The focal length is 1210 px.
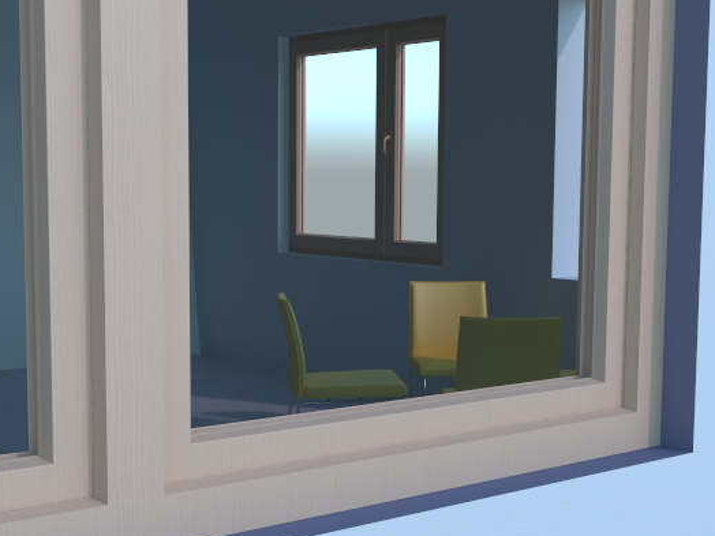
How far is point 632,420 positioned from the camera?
1.90 metres

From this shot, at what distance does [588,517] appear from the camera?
1.75m

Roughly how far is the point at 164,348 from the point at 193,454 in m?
0.13

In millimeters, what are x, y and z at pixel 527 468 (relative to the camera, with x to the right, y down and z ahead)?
(250, 295, 1758)

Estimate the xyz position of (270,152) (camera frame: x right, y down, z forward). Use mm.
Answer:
(-512, -688, 7286)

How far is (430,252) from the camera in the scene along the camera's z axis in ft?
20.5

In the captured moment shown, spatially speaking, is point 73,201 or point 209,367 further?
point 209,367

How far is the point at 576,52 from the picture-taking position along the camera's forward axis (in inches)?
217

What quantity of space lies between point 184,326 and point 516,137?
4.38m

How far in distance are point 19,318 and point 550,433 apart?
6021 millimetres

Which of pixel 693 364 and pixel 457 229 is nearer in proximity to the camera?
pixel 693 364

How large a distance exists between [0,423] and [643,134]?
446cm

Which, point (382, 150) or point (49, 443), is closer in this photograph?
point (49, 443)

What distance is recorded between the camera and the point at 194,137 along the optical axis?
26.2ft

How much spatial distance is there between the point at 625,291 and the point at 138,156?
882 millimetres

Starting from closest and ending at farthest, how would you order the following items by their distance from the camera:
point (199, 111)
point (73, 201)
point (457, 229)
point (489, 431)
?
point (73, 201), point (489, 431), point (457, 229), point (199, 111)

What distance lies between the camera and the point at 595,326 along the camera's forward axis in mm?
1896

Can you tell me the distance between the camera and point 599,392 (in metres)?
1.88

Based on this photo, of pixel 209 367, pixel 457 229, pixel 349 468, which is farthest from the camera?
pixel 209 367

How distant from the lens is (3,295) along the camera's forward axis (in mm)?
7285

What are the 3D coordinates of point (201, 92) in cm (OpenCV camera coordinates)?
(-100, -113, 790)

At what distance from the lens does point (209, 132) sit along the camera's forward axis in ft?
25.7

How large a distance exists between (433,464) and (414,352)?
3.72 metres
